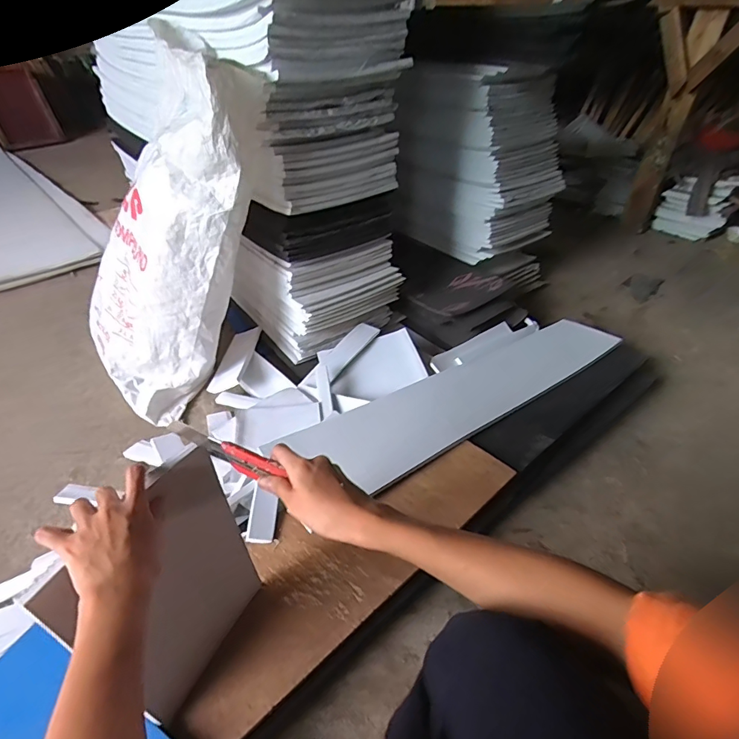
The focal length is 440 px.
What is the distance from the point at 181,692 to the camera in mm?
512

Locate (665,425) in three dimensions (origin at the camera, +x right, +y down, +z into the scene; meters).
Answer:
(0.691, 0.132, 1.041)

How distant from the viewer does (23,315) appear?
130.0 centimetres

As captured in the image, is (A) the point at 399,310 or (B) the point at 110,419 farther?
(A) the point at 399,310

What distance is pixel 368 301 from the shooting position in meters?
1.14

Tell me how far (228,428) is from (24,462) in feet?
1.41

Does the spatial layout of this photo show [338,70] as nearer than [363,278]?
Yes

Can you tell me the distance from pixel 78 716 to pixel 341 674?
0.46 metres

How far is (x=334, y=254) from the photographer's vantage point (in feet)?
3.32

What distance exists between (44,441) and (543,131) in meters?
1.39

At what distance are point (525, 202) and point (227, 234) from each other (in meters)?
0.84

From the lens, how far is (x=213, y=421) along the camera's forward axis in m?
0.97

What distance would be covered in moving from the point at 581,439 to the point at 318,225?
28.38 inches

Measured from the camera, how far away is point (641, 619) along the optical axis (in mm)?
282

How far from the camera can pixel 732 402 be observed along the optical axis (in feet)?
4.10

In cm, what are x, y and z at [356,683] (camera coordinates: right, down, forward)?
(-1.9, 43.7, 60.9)

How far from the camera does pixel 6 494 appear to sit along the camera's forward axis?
824 mm

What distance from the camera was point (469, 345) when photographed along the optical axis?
3.529 ft

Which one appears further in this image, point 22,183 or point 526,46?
point 22,183

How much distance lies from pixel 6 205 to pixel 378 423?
2349mm

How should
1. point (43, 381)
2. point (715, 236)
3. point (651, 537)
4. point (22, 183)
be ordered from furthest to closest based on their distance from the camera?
point (22, 183), point (715, 236), point (43, 381), point (651, 537)

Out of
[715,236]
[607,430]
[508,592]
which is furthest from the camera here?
[715,236]

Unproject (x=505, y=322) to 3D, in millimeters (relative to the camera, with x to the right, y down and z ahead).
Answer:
(346, -119, 1132)
